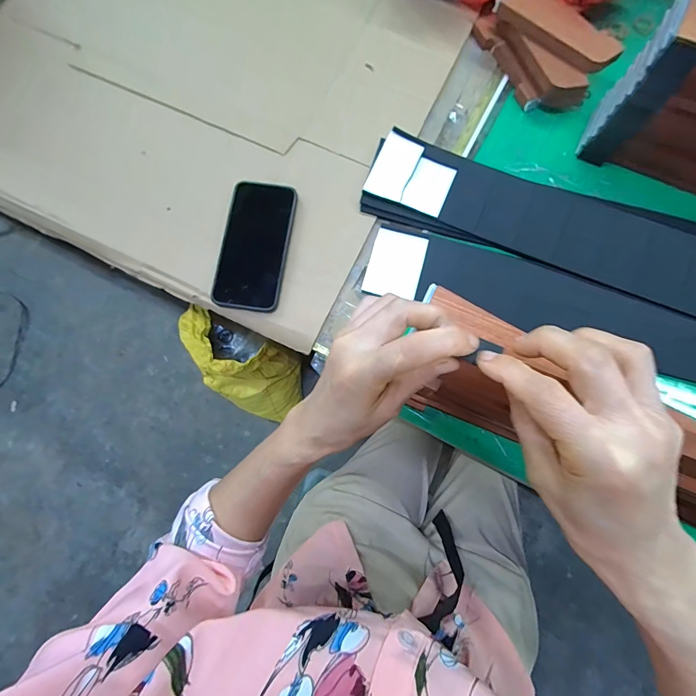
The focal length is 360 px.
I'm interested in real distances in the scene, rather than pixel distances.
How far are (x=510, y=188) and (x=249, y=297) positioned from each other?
0.348 meters

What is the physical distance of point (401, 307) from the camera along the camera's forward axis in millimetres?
207

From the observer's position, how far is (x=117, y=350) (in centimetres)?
115.3

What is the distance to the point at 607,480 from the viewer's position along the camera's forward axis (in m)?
0.147

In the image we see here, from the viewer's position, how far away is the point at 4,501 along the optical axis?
1.018m

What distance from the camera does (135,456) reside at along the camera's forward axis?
1.068m

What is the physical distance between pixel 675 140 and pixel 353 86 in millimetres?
414

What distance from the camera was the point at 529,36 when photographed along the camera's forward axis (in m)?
0.460

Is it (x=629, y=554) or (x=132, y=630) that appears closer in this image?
(x=629, y=554)

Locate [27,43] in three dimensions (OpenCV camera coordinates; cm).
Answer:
(-47.4, -45.1, 54.3)

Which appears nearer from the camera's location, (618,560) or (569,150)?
(618,560)

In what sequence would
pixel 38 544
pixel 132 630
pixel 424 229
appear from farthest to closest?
pixel 38 544 → pixel 424 229 → pixel 132 630

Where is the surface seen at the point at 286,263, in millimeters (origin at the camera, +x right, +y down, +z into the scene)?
(-75, -103, 439)

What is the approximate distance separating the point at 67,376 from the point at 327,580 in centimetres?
115.7

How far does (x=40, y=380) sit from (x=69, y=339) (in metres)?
0.153

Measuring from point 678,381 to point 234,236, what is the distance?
0.548 meters

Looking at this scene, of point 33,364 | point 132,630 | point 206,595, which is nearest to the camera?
point 132,630

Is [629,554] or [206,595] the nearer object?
[629,554]

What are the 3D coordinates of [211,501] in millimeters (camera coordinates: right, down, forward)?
(-108, 122, 285)

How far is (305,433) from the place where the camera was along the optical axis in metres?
0.235

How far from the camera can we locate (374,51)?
0.515 m

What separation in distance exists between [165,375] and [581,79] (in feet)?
3.816

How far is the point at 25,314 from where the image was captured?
1.199 metres
